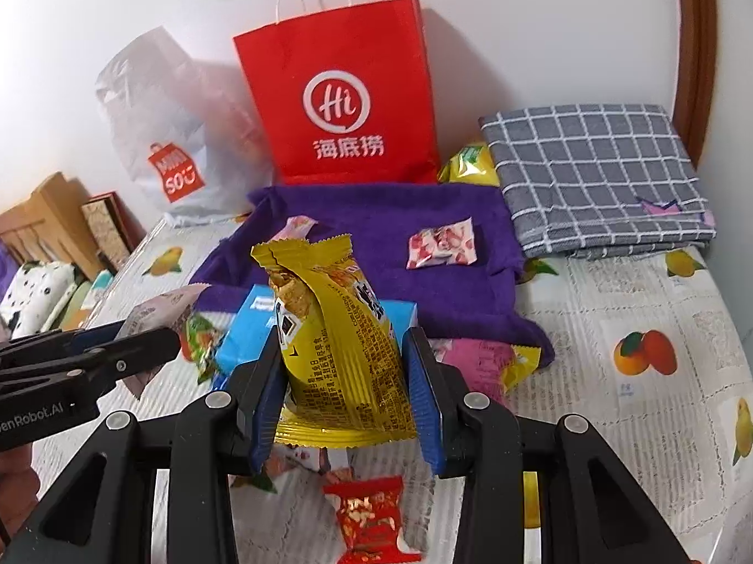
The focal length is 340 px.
Input: How long is the pink plastic snack bag at [434, 245], as best you can tell?
(A) 33 mm (B) 73 mm
Output: B
Input: Which is nearer to us in this shot, the yellow snack bag at [348, 398] or the grey checked cloth at [594, 180]?
(A) the grey checked cloth (B) the yellow snack bag
Output: B
